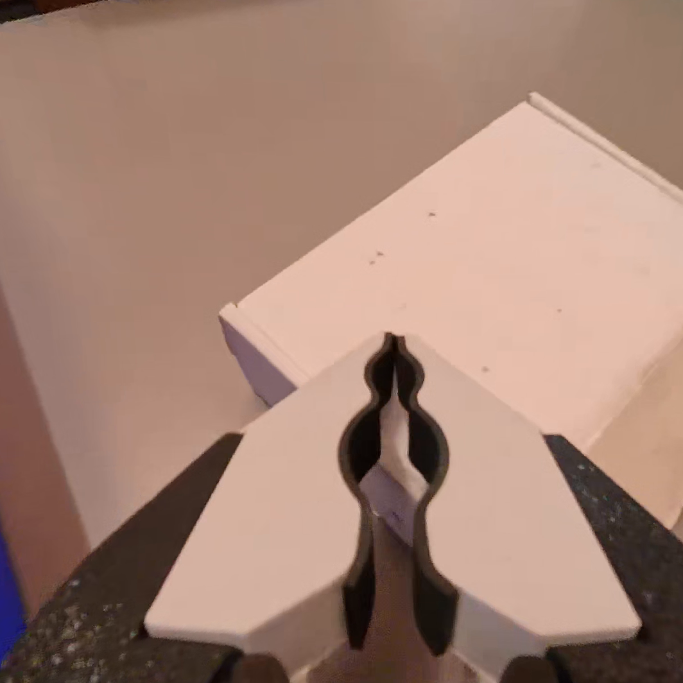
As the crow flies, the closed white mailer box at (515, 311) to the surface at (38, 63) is 290 millimetres.
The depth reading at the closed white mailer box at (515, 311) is 160 millimetres.
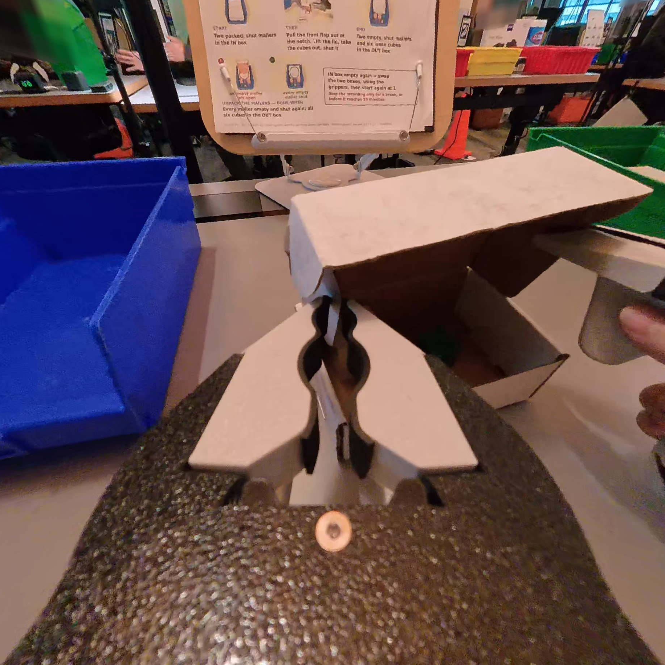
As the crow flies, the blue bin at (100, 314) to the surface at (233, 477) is 128 millimetres.
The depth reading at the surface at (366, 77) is 382 millimetres.
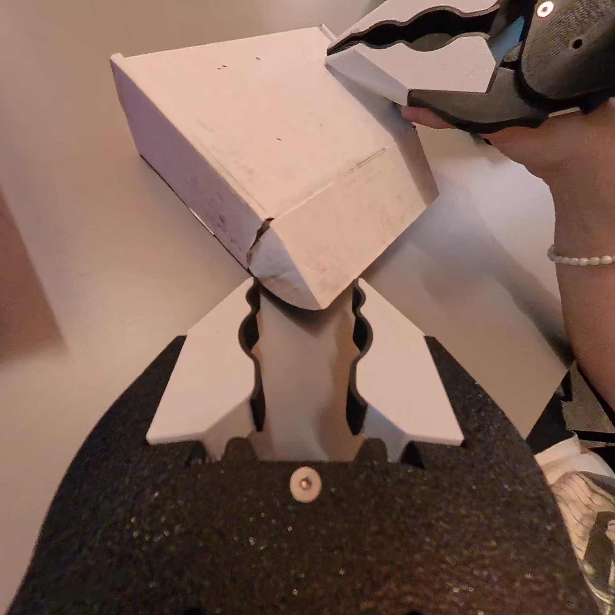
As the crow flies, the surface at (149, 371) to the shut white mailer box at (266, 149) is 119 millimetres.
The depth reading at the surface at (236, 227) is 139 millimetres.
